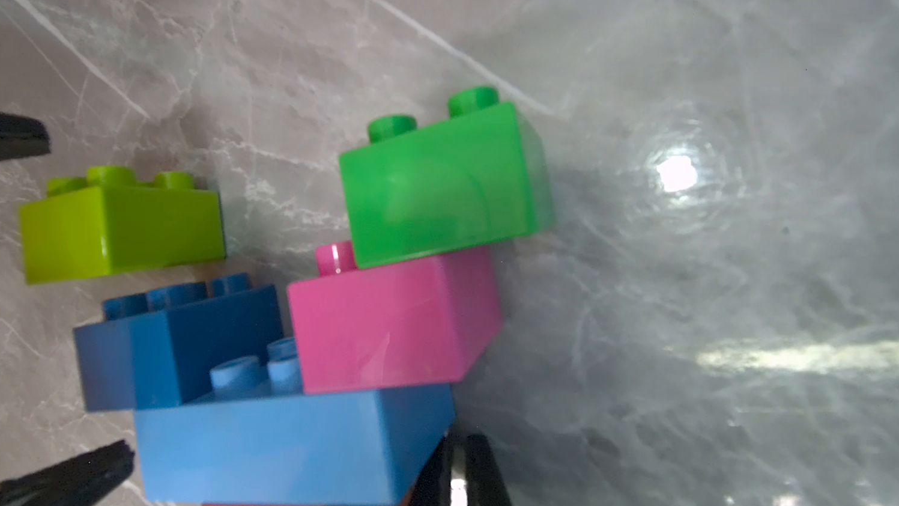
Prompt: In the image, is the lime green brick at (x=109, y=224) down or up with respect to the pink brick at (x=402, y=324)?
Response: up

Prompt: Imagine someone sliding the pink brick at (x=402, y=324) over to the lime green brick at (x=109, y=224). Right or left, in the image?
Response: left

Prompt: Does the lime green brick at (x=109, y=224) span more than 0.04 meters in width?
Response: no

